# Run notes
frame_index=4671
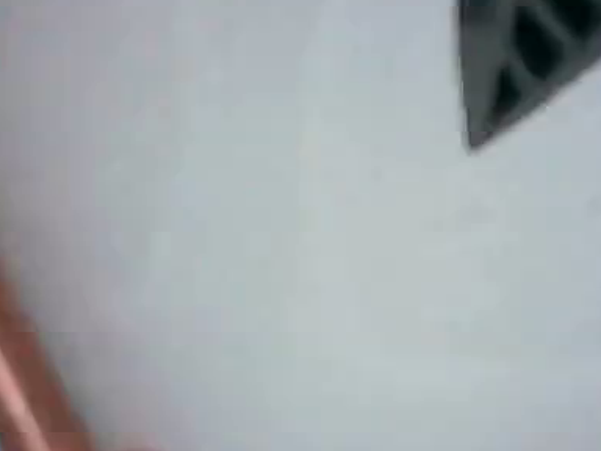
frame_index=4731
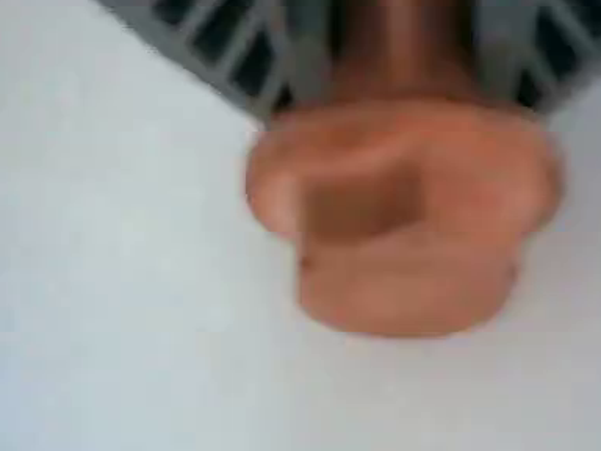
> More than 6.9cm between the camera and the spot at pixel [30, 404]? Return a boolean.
True
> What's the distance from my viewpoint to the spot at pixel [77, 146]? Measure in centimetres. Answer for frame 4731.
12.2cm.
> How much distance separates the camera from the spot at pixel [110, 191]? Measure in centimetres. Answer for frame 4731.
12.5cm.
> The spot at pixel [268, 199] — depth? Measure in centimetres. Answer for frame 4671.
20.1cm.
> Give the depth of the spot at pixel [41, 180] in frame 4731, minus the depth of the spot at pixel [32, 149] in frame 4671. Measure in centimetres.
-6.6cm.
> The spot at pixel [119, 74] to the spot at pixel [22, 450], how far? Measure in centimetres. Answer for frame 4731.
7.3cm.
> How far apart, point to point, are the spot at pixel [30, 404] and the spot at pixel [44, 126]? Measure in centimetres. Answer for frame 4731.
5.2cm.
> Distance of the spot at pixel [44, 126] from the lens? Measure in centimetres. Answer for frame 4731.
12.0cm.
